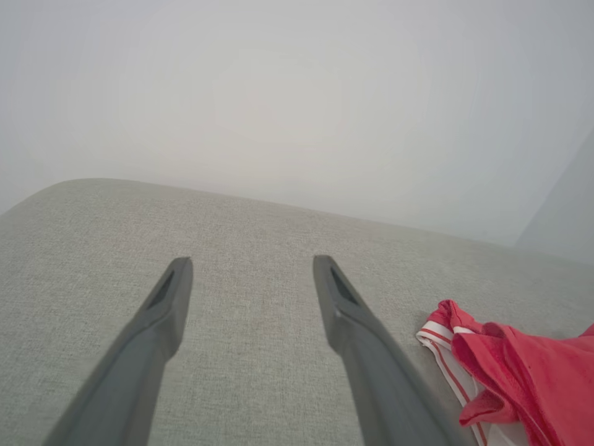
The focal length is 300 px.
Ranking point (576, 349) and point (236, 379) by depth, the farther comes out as point (576, 349).
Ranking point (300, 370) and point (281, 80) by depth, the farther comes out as point (281, 80).
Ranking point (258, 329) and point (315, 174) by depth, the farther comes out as point (315, 174).
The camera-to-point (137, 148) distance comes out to 56.2 cm.
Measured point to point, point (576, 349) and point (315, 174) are 47.6 cm apart.
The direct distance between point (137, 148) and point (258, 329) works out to 48.3 cm.
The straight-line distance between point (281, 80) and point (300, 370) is 48.1 cm.
